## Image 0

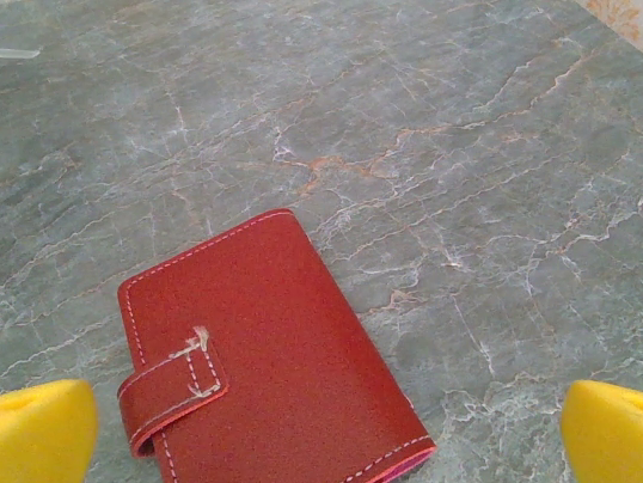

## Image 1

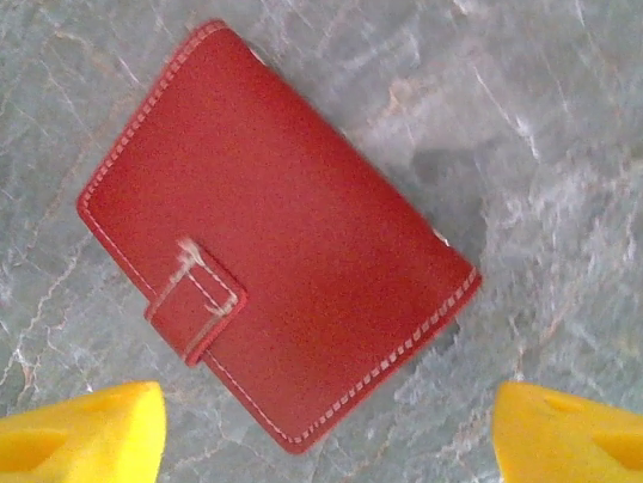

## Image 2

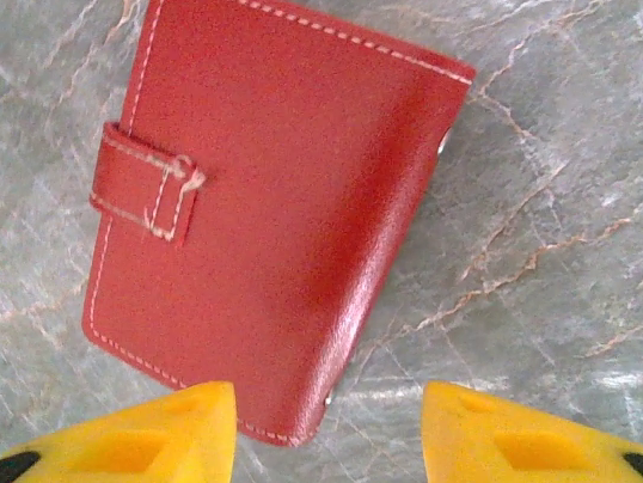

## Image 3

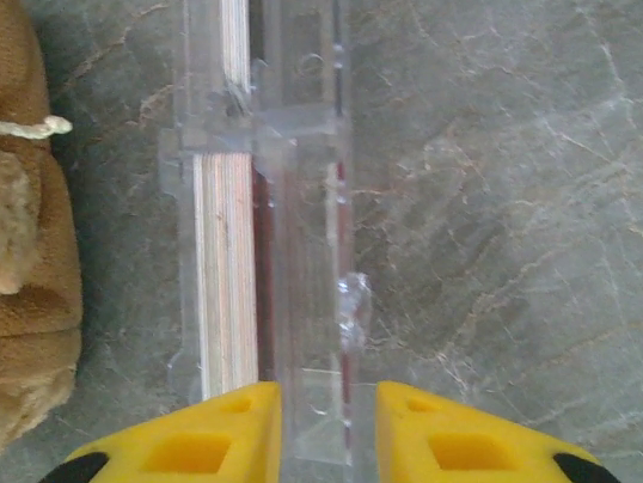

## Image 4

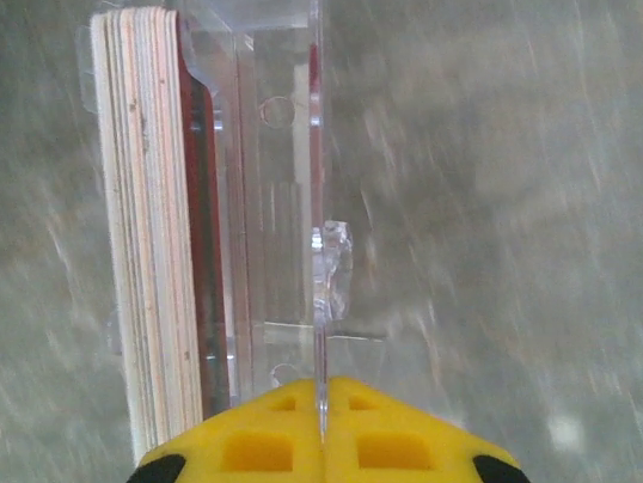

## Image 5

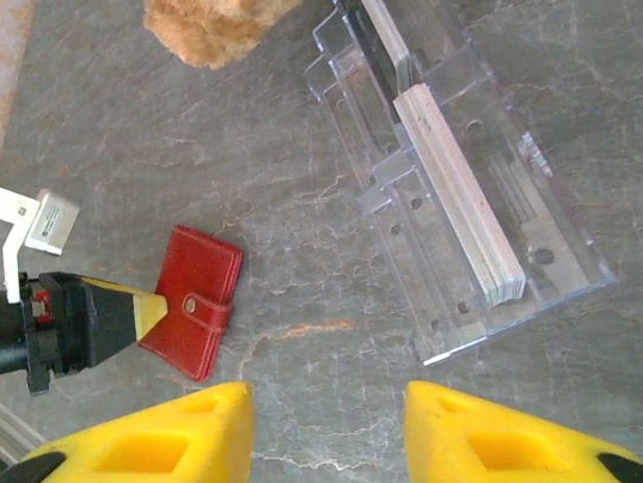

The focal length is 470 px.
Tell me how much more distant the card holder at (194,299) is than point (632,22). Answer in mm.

131

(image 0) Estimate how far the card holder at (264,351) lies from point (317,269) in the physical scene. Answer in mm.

38

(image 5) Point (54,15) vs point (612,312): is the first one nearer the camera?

No.

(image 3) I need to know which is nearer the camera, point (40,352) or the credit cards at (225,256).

credit cards at (225,256)

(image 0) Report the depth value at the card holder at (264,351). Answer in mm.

153

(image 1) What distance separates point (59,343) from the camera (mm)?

171

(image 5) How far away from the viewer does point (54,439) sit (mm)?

459

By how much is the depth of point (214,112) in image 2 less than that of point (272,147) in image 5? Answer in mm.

243

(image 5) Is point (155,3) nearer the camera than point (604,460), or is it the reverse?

point (604,460)

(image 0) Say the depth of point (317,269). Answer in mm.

174

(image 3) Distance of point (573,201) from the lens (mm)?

176

